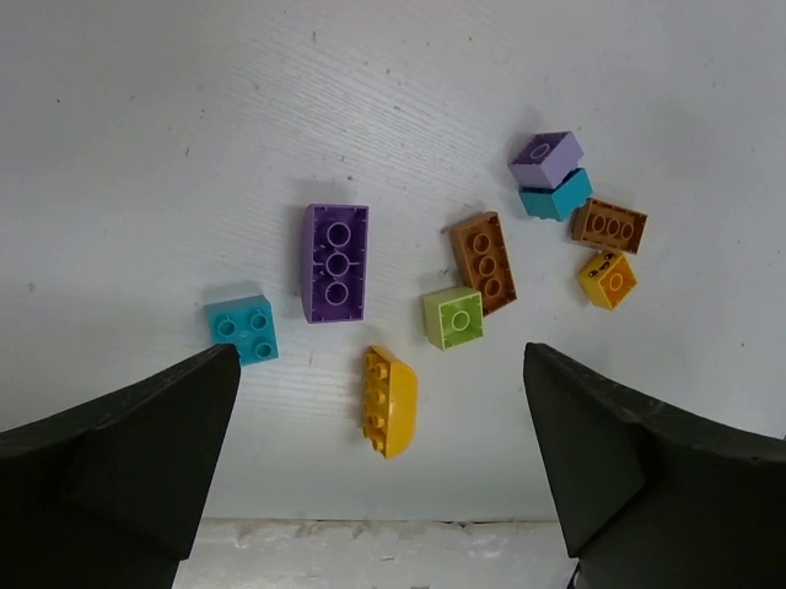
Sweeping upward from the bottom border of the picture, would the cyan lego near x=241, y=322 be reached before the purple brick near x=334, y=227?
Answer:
yes
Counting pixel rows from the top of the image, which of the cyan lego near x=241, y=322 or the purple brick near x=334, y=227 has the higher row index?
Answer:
the cyan lego
